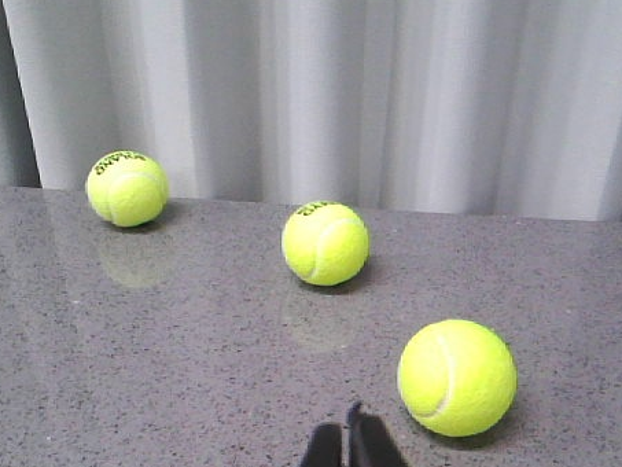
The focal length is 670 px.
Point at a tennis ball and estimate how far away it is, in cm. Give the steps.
Pixel: (456, 372)
Edges: (398, 377), (516, 377)
Span in the image = 516 − 398 = 118 px
True span ≈ 6.6 cm
Distance from the camera = focal length × true span / span in the image = 670 × 6.6 / 118 = 37.5 cm
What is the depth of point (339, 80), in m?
0.621
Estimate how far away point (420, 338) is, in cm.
38.7
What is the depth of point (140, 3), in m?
0.601
